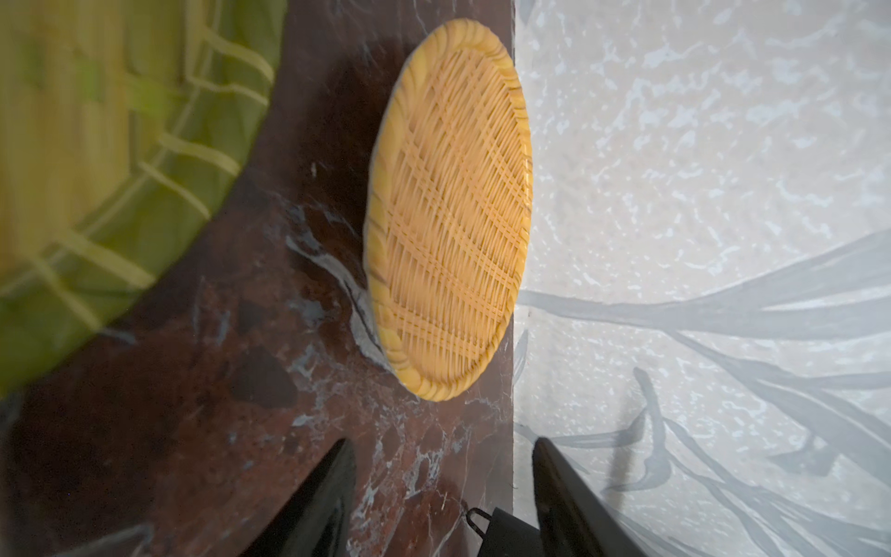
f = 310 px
> In this image, is the orange woven plate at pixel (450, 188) less than 300 mm from the tips of the fingers?
Yes
